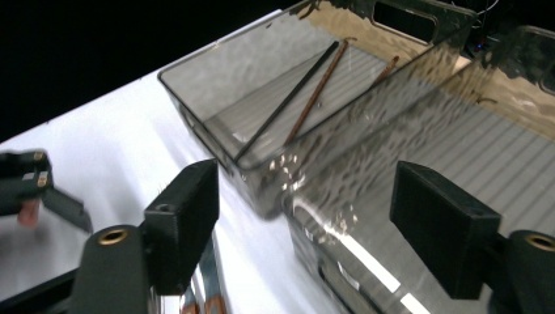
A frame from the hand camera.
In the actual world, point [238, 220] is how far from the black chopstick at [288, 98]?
153 millimeters
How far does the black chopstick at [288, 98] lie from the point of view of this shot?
324 millimeters
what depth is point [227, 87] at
316 millimeters
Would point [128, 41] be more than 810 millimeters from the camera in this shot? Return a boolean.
false
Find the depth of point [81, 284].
51 millimeters
